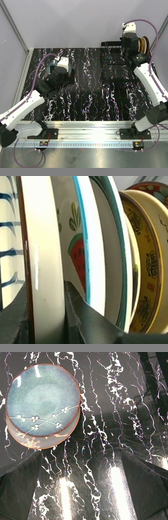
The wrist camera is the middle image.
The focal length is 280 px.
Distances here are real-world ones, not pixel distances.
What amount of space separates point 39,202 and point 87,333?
0.047m

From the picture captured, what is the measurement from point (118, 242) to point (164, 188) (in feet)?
0.420

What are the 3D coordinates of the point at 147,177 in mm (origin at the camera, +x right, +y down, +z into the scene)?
(140, -186, 635)

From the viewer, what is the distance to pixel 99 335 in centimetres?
7.9

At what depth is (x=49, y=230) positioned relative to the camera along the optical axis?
9.7cm

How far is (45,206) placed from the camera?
9.7 cm

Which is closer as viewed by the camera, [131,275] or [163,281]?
[131,275]

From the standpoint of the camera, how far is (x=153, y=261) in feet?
0.743

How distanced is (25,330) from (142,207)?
188mm

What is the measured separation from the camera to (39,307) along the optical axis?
9.3 centimetres

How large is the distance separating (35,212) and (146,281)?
0.505ft

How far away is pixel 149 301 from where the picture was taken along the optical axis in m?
0.226

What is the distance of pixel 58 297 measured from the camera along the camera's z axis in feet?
0.317

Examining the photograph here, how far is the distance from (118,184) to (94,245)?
56.8 cm

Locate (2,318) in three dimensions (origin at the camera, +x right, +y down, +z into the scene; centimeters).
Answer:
(-2.7, 2.0, 9.1)

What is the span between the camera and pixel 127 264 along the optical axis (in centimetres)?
13.7

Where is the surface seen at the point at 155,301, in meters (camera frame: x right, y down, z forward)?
(0.054, 0.031, 0.222)

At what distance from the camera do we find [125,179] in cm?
65.0

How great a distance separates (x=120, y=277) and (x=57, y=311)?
0.052m
